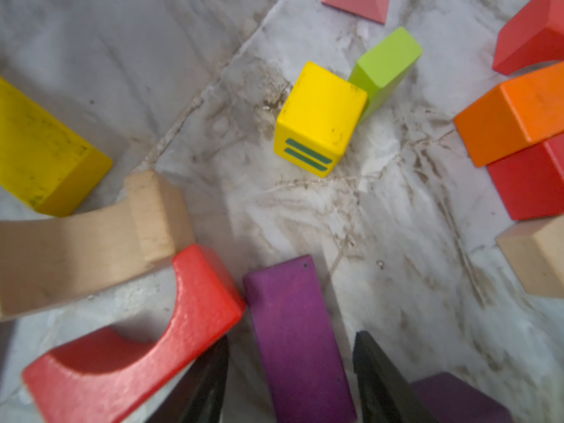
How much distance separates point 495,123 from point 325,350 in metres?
0.122

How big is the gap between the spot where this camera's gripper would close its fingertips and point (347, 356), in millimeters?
27

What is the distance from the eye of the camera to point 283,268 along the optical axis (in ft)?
0.307

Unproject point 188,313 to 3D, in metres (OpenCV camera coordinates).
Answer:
(-0.029, 0.029, 0.075)

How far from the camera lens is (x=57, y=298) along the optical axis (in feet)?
0.277

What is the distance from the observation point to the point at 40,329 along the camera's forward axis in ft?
0.317

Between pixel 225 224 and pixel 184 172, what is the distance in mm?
30

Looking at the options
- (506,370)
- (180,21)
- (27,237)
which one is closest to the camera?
(27,237)

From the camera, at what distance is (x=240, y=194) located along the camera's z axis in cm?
11.2

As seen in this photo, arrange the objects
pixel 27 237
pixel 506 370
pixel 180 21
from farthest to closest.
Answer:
1. pixel 180 21
2. pixel 506 370
3. pixel 27 237

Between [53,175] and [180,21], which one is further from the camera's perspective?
[180,21]

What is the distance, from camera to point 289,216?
0.366 feet

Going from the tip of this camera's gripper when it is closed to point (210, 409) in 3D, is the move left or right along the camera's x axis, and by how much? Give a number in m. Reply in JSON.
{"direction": "left", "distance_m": 0.029}

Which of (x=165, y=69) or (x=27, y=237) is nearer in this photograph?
(x=27, y=237)

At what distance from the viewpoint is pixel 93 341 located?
0.085 meters

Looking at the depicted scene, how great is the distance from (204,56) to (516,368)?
0.207 m

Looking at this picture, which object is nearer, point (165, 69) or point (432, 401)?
point (432, 401)

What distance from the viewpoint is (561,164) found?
0.309ft

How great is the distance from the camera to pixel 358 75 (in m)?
0.097

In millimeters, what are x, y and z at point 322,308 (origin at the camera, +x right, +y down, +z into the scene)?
(16, 35, 92)

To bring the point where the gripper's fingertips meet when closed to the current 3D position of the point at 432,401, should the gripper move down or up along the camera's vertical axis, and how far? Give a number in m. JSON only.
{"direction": "down", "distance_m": 0.017}

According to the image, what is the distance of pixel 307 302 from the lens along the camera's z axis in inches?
3.64

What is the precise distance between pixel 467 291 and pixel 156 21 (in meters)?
0.201

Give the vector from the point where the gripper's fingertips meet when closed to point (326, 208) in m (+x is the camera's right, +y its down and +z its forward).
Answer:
(0.017, -0.051, 0.018)

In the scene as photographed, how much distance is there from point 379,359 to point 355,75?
101mm

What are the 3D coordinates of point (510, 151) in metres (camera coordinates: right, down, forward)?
(0.105, -0.026, 0.104)

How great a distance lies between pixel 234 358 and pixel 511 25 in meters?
0.222
